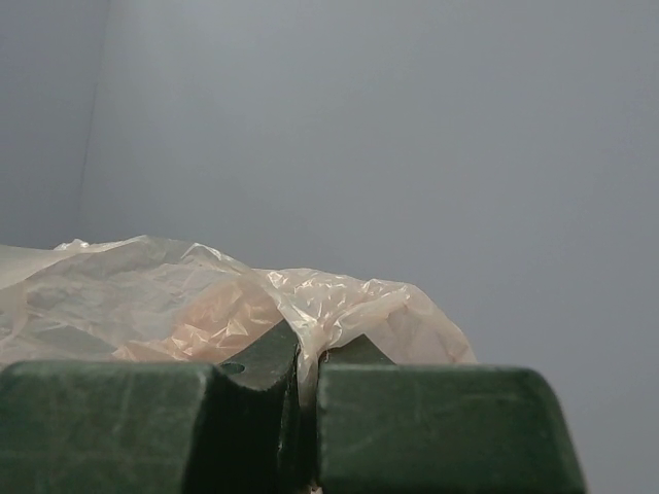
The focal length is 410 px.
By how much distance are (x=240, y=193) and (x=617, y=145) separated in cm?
46.2

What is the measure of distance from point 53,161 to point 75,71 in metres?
0.152

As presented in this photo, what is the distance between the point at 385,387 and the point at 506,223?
45.3cm

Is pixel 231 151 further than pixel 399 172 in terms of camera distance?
Yes

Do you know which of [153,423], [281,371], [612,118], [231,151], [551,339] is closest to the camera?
[153,423]

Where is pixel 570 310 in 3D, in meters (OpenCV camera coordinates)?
(0.250, 0.070, 0.430)

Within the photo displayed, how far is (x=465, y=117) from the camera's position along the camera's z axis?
17.65 inches

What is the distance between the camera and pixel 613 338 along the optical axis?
41.6 cm

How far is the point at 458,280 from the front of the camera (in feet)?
1.562

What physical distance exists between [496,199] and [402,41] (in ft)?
0.695

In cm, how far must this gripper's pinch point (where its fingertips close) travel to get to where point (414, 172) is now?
36.1

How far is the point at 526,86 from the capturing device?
419mm

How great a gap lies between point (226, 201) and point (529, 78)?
426mm

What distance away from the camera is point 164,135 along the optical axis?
2.096 feet

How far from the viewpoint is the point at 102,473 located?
1.13 inches

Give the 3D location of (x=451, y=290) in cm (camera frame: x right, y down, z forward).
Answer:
(13.6, 5.5, 48.1)

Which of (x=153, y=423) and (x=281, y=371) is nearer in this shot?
(x=153, y=423)

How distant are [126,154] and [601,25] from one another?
68.2cm

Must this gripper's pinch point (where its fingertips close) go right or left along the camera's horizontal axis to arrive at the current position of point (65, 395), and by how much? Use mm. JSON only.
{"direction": "left", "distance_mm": 17}

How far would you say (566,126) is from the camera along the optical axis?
0.408 m

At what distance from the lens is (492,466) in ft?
0.095

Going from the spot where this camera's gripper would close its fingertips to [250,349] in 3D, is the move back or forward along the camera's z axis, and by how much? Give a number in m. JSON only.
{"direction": "back", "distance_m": 0.061}

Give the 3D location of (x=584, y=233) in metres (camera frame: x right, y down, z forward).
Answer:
(0.255, -0.012, 0.414)

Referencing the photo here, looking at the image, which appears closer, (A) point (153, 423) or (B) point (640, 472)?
(A) point (153, 423)

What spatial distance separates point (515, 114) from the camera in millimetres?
427

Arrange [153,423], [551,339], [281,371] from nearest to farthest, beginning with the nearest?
[153,423]
[281,371]
[551,339]

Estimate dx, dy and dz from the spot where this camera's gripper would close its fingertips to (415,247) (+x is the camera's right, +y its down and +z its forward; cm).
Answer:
(10.0, -1.5, 34.5)
